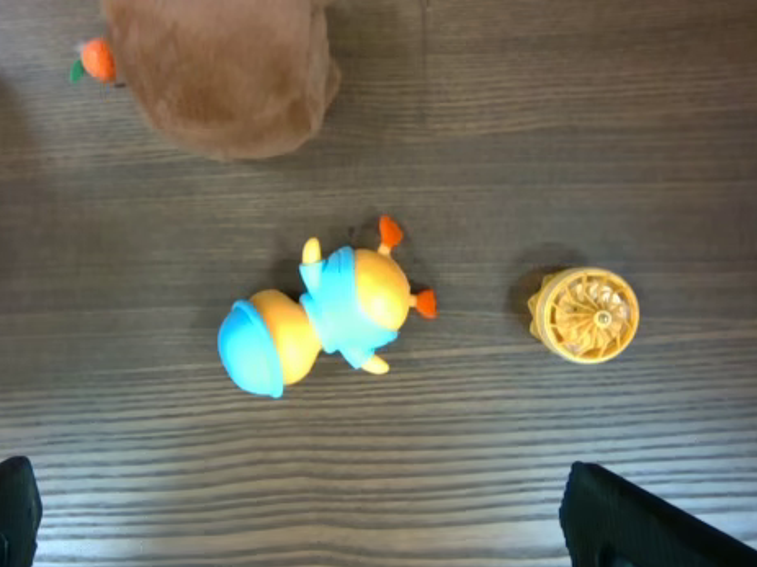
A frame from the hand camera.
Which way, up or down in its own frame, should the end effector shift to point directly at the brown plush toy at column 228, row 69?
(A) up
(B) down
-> (A)
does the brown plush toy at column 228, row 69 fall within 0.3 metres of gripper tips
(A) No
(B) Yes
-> (B)
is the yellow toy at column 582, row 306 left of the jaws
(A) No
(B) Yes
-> (A)
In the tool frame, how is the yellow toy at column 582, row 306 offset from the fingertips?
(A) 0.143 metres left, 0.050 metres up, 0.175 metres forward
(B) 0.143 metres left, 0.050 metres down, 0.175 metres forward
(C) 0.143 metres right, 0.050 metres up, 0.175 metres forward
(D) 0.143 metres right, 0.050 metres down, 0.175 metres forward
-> (D)
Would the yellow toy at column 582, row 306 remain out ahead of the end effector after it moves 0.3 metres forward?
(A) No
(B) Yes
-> (A)
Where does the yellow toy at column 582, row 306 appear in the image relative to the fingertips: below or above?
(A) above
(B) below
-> (A)
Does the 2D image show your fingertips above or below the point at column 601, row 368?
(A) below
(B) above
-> (A)
